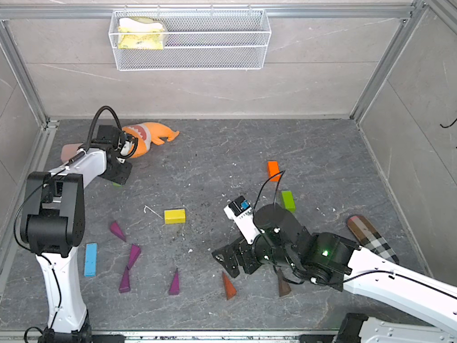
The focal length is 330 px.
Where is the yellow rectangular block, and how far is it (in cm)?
(179, 216), 95.1 cm
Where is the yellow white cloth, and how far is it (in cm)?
(134, 33), 88.4 cm
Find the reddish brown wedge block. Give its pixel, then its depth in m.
(230, 290), 0.824 m
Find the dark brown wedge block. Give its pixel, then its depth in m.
(284, 287), 0.820 m
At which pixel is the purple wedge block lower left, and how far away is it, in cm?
(125, 286), 82.7 cm
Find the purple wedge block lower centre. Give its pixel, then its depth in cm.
(175, 286), 83.2 cm
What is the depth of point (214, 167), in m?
1.087
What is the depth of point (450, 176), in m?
0.857
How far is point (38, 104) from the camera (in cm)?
119.5
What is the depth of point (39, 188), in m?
0.548
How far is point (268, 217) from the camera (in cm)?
58.6
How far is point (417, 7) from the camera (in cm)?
91.5
